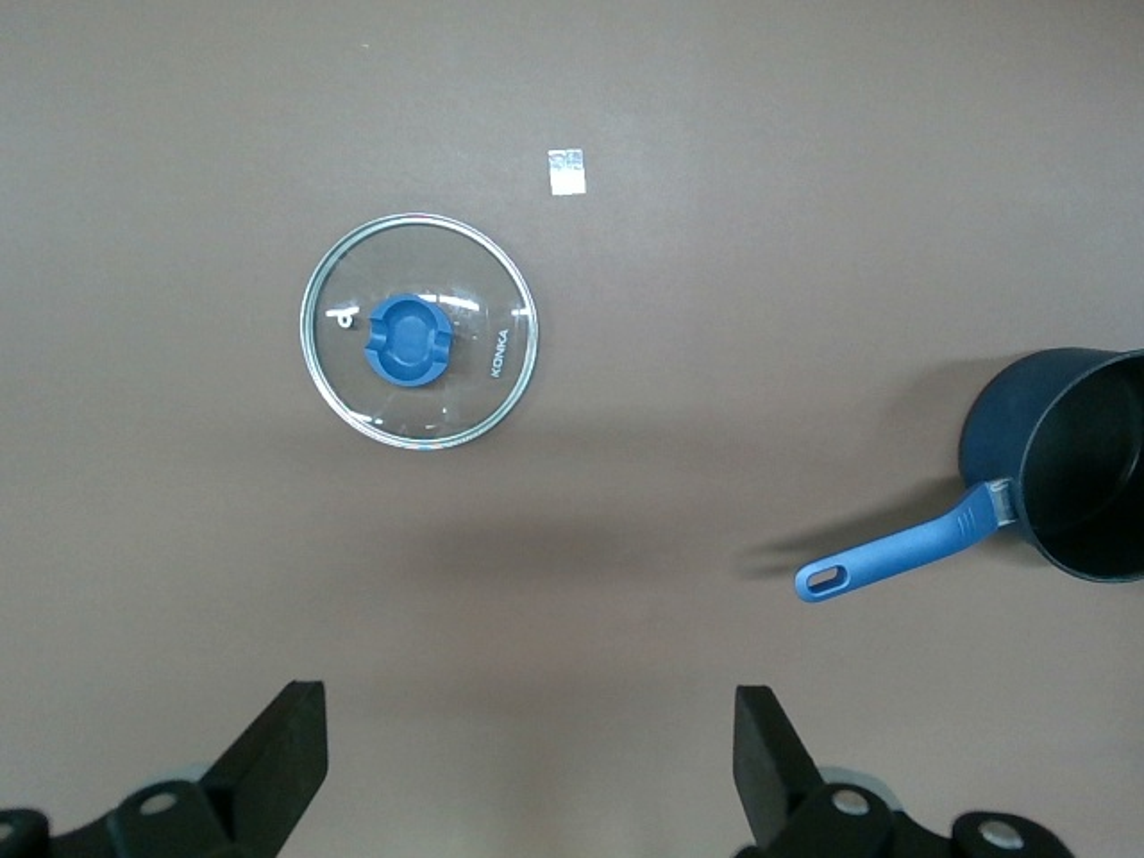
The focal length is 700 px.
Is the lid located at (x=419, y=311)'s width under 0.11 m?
No
